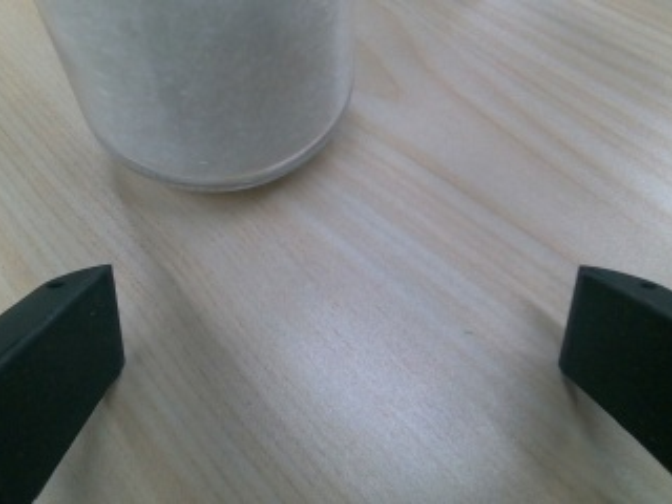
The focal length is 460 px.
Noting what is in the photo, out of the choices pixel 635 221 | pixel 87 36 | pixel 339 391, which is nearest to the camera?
pixel 87 36

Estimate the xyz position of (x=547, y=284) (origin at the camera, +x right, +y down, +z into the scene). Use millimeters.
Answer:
(58, 9, 130)

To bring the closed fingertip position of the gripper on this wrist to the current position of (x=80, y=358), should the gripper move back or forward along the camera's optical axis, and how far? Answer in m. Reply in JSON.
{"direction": "back", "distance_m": 0.041}

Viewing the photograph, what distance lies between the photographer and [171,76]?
0.302 feet

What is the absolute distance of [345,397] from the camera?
11.1 centimetres

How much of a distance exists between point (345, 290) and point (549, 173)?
0.077 m

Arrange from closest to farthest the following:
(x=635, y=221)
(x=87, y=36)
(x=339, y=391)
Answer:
(x=87, y=36) → (x=339, y=391) → (x=635, y=221)

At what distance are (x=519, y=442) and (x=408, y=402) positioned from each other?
2.7 centimetres

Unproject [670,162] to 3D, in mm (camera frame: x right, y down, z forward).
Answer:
(106, -28, 153)

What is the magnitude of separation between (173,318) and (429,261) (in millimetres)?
72

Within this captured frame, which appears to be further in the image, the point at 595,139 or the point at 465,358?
the point at 595,139

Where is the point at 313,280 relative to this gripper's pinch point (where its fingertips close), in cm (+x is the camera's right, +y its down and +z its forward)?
(-0.6, -0.1, 1.3)

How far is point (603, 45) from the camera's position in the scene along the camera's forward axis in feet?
0.587

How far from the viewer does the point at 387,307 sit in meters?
0.123

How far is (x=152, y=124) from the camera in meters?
0.104

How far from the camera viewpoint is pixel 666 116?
0.163 m

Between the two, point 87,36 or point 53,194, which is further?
point 53,194

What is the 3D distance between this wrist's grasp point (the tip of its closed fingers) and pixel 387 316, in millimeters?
19

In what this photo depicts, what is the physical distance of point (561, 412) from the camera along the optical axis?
0.374 feet

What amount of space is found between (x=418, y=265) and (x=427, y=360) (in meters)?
0.027

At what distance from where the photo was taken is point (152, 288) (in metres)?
0.120

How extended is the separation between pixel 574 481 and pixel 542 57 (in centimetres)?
14.2

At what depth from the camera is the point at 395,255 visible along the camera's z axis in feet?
0.429

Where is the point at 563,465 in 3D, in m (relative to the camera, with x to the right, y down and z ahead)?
(0.052, 0.049, 0.108)

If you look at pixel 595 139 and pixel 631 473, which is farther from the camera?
pixel 595 139

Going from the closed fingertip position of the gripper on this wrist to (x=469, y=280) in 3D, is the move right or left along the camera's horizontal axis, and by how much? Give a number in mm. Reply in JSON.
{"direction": "right", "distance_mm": 37}

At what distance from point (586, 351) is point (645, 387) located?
0.012 meters
